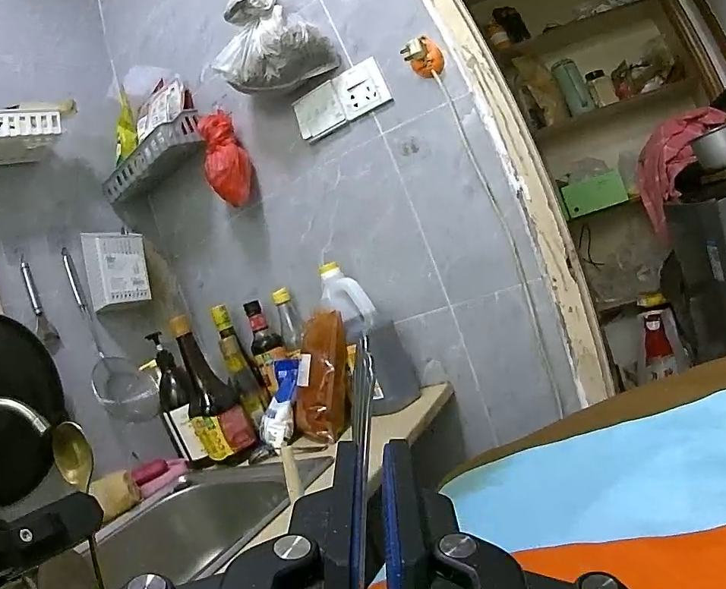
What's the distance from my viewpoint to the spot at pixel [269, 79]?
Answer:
27.7 inches.
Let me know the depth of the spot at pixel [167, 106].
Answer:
32.3 inches.
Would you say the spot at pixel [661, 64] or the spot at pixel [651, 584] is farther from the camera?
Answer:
The spot at pixel [661, 64].
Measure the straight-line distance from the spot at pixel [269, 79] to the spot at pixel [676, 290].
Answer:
55.5 inches.
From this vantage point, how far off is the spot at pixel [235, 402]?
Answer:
29.8 inches.
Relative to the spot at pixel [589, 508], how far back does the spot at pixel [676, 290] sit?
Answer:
42.2 inches.
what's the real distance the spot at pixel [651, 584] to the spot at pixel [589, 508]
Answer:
3.4 inches.
